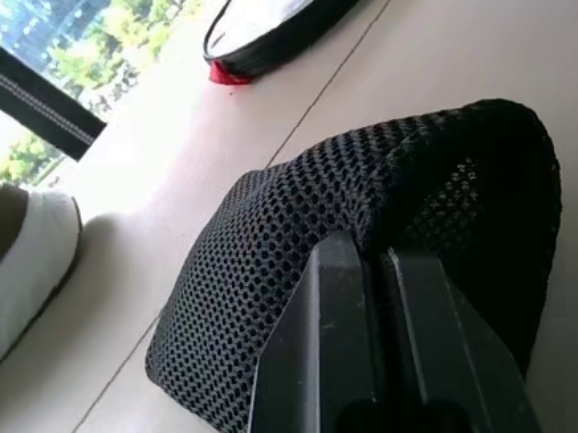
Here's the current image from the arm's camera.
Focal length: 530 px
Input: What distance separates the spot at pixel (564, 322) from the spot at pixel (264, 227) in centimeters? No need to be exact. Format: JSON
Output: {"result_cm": 7}
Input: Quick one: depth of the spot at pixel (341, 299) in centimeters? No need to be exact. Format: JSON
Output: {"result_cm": 7}
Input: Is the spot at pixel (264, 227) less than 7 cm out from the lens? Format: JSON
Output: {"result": false}
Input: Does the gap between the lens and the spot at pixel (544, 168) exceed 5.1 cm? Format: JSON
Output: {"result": true}
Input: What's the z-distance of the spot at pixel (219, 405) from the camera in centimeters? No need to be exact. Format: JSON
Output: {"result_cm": 13}
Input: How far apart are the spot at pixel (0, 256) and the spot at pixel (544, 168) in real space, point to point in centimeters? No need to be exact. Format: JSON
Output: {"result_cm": 34}
